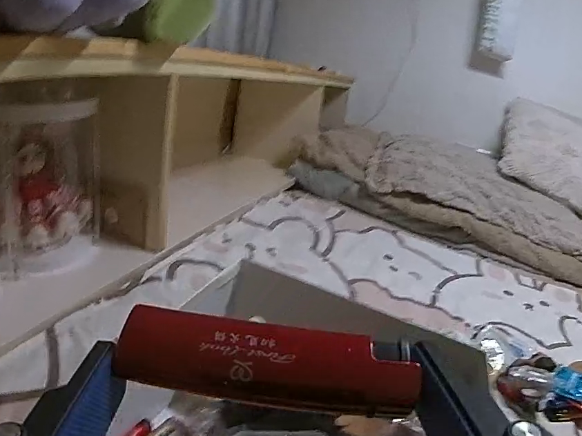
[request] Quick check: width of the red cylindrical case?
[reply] around 2.2 centimetres
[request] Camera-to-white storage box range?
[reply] around 39.7 centimetres
